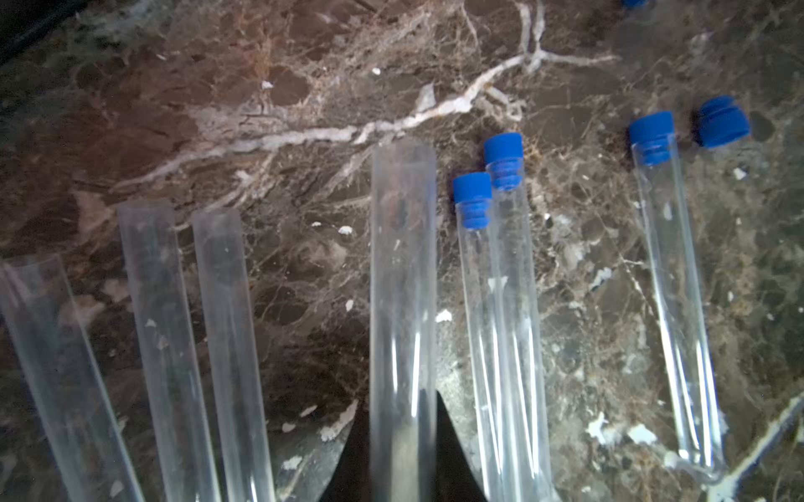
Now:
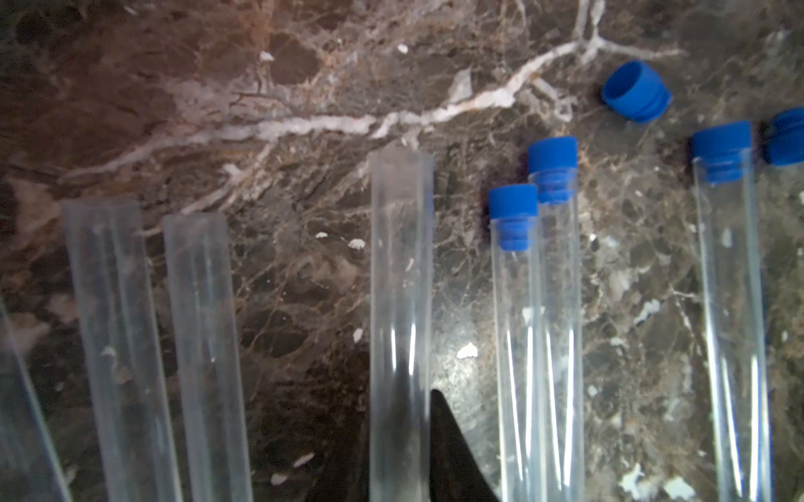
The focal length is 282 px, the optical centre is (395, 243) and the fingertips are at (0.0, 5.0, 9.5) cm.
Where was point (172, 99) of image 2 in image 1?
[195, 122]
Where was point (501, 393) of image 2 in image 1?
[472, 351]
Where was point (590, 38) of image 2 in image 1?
[533, 51]
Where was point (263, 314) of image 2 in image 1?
[271, 290]
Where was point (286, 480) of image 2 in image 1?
[294, 428]
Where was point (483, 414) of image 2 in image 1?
[459, 370]
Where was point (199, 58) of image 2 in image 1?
[214, 90]
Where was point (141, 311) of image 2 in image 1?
[175, 290]
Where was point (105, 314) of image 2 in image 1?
[148, 294]
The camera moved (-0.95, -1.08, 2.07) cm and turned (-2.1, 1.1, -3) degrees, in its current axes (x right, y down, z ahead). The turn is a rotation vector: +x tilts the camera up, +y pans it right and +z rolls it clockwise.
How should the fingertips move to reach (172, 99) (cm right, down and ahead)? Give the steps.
In image 1: (195, 122)
Lens distortion: small
With the camera's turn undone = (195, 122) rotated by (2.1, -1.1, 3) degrees = (190, 97)
Parallax in x = 190 - 172 = 18 px
Pixels from centre = 190 - 395 = -205 px
Depth = (focal length * move right - pixels from centre * move ahead) / parallax = (282 * (-0.95) - (-205) * 2.07) / 18 = (-267.9 - (-424.35)) / 18 = 156.45 / 18 = 8.7 cm
Right of the camera ~ -6.9 cm
Down from the camera ~ -4.1 cm
Offset = (right, down, depth) - fingertips = (-6.9, -4.1, 8.7) - (0.0, 5.0, 9.5) = (-6.9, -9.1, -0.8) cm
Between the fingers? no
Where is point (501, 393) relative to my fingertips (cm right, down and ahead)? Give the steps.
In image 1: (472, 351)
Lens distortion: small
With the camera's turn undone = (472, 351) rotated by (2.1, -1.1, 3) degrees = (460, 342)
Parallax in y = 342 - 393 = -51 px
Pixels from centre = 342 - 243 = 99 px
Depth = (focal length * move down - pixels from centre * move ahead) / parallax = (282 * (-1.08) - 99 * 2.07) / (-51) = (-304.56 - 204.93) / (-51) = -509.49 / (-51) = 10.0 cm
Right of the camera ~ 3.8 cm
Down from the camera ~ 5.0 cm
Offset = (right, down, depth) - fingertips = (3.8, 5.0, 10.0) - (0.0, 5.0, 9.5) = (3.8, 0.0, 0.5) cm
Between the fingers? maybe
